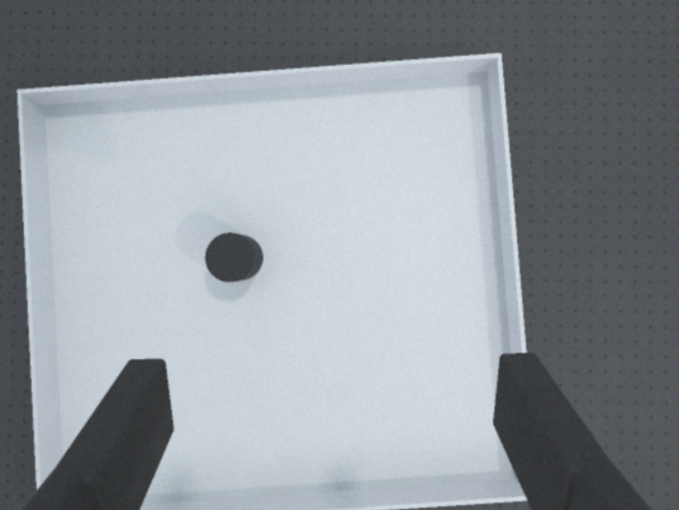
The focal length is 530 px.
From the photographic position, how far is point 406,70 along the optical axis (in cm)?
29.0

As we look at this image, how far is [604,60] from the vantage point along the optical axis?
302 mm

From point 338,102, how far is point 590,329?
194 mm

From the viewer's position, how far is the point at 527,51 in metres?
0.303

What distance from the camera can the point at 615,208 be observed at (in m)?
0.301

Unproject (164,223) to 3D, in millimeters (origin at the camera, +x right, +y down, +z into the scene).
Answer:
(-101, -18, 305)

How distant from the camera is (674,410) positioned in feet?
0.982

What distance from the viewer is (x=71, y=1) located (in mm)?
311

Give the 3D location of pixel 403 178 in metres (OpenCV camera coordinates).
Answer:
(0.037, -0.044, 0.302)

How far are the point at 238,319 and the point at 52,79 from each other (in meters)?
0.179

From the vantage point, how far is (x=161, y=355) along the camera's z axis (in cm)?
30.4

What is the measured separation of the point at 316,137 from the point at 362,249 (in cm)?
7.0

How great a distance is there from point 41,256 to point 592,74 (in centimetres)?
33.0

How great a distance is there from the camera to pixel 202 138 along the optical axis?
30.5cm
